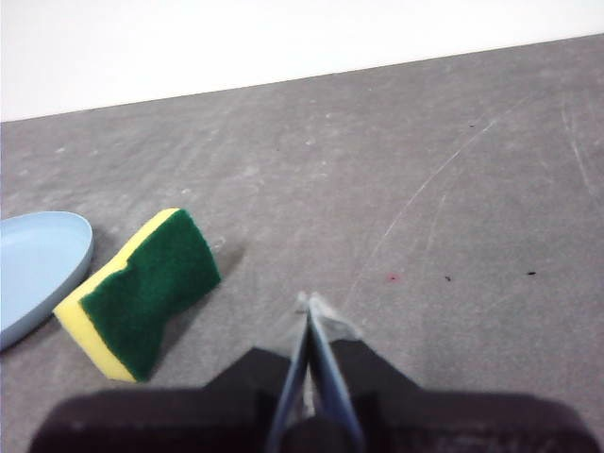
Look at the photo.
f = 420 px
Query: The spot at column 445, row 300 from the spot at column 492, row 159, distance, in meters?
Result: about 0.192 m
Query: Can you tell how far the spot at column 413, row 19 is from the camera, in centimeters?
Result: about 68.3 cm
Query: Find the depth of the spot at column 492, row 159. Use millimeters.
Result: about 409 mm
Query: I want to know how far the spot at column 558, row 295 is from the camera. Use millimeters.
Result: about 266 mm
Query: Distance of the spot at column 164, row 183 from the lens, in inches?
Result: about 19.7 in
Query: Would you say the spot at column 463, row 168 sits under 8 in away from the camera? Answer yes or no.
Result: no
